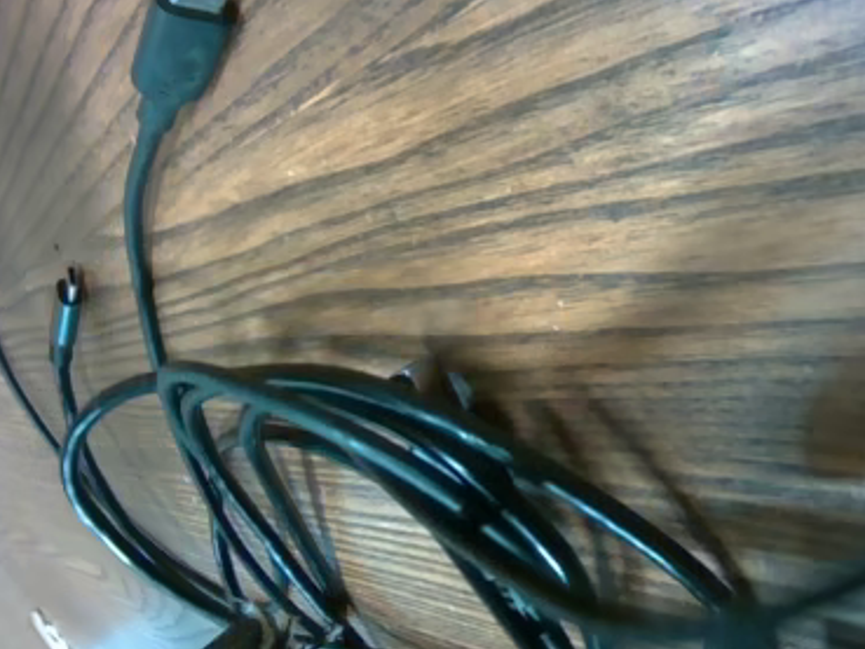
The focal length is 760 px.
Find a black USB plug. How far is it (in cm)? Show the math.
Pixel: (193, 17)
Opposite edges: (143, 33), (218, 61)
Size in pixels = √((218 − 143)² + (61 − 33)²) = 80 px
Real size ≈ 1.3 cm
Distance from the camera = focal length × real size ÷ size in pixels = 760 × 1.3 ÷ 80 = 12.3 cm
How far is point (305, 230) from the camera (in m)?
0.14
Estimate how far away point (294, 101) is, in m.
0.13
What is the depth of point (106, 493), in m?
0.34
